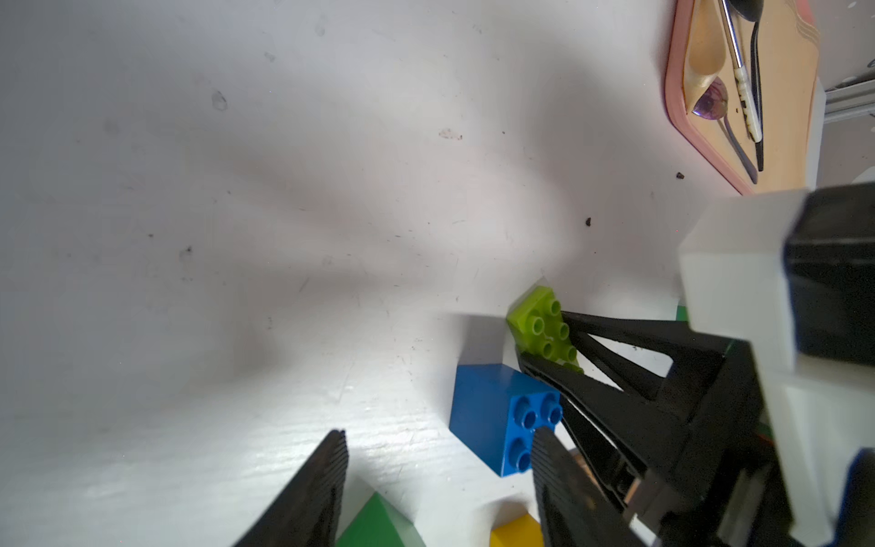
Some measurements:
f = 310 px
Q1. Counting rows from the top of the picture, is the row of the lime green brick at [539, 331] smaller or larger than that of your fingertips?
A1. The row number is smaller for the lime green brick at [539, 331].

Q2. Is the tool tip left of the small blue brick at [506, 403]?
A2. yep

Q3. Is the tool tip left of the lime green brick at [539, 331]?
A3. yep

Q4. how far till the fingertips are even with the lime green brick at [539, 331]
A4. 71 millimeters or so.

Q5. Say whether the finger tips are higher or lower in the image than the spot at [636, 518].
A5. The finger tips are higher in the image.

